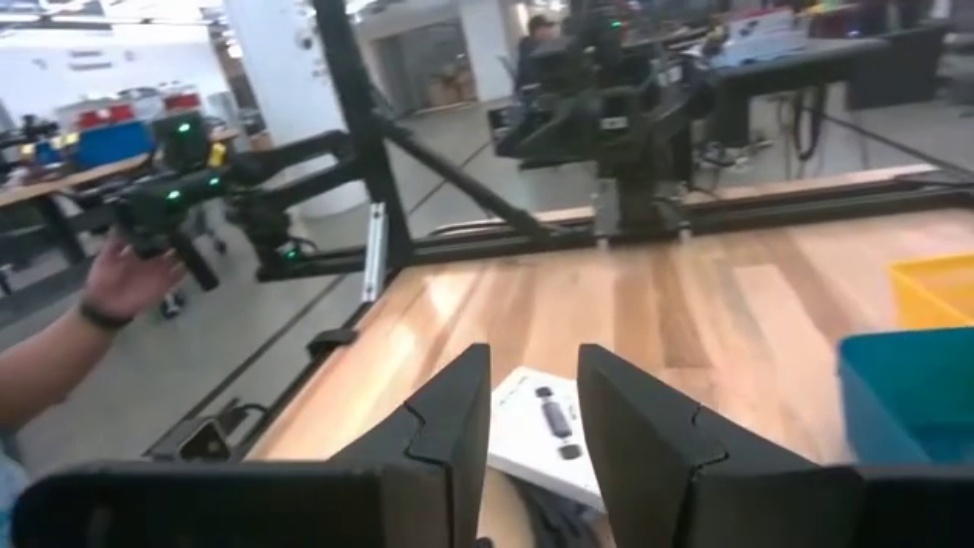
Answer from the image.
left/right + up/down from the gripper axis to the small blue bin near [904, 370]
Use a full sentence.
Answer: The gripper is lined up with the small blue bin near [904, 370] once it moves 0.252 m to the right and 0.108 m down.
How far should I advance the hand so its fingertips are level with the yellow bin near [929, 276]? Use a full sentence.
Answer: The yellow bin near [929, 276] lies ahead of the gripper tips, along the gripper axis, by 0.273 m.
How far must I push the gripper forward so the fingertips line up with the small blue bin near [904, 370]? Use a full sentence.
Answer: Along where the gripper points, the separation between its tips and the small blue bin near [904, 370] is 0.175 m.
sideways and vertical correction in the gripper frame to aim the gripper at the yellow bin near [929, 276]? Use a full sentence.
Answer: The sideways and vertical offset from the gripper's axis to the yellow bin near [929, 276] is 0.340 m to the right and 0.080 m down.
